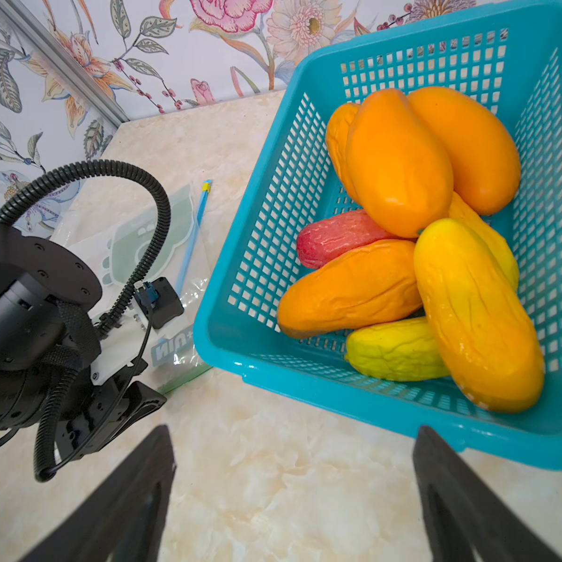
Suppose the picture is rotated 180 degrees. Which side of the gripper would the yellow fruit located at (x=484, y=332) then be on, left or right?
=> left
Suppose scene points in front of the lens get negative z values. Which object's z is the maximum of the two, the yellow fruit located at (x=484, y=332) or the red fruit located at (x=347, y=231)?
=> the yellow fruit
To push the yellow fruit located at (x=484, y=332) toward the red fruit located at (x=347, y=231), which side of the yellow fruit located at (x=484, y=332) does my hand go on, left or right, from the camera's view?
=> right
Would an on-camera flash light the red fruit located at (x=347, y=231) less strongly than the yellow fruit located at (x=484, y=332)?
=> yes
